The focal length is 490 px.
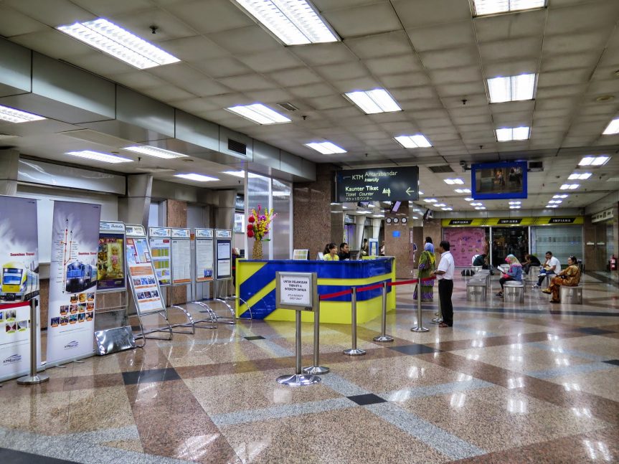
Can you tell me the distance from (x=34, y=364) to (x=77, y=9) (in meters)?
3.45

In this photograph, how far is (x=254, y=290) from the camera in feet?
29.6

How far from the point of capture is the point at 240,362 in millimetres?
5555

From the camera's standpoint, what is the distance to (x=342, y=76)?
6023mm

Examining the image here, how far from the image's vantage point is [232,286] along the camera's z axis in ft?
42.1

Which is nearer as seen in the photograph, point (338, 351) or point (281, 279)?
point (281, 279)

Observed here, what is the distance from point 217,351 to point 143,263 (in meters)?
1.98

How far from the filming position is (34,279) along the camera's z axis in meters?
5.20

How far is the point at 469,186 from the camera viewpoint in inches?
663

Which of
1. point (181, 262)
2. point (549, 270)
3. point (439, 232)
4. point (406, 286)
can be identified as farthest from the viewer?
point (439, 232)

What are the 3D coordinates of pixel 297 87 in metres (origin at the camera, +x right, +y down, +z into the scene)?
(-0.16, -1.91, 6.41)

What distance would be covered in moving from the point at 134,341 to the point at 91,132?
3.10 metres

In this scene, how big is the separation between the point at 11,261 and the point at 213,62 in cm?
302

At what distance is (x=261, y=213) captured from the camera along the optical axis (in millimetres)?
10562

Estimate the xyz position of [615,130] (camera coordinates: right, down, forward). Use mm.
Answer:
(5548, -1845, 8789)

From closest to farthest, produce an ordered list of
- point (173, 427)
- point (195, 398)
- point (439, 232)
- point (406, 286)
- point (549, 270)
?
point (173, 427), point (195, 398), point (549, 270), point (406, 286), point (439, 232)

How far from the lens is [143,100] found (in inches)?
259

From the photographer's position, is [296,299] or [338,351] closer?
[296,299]

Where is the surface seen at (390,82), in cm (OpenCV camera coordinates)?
(104, -192, 625)

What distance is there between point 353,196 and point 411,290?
4.56 m

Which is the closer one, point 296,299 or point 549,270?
point 296,299

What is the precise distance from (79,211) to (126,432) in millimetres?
3240

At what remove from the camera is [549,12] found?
435 centimetres
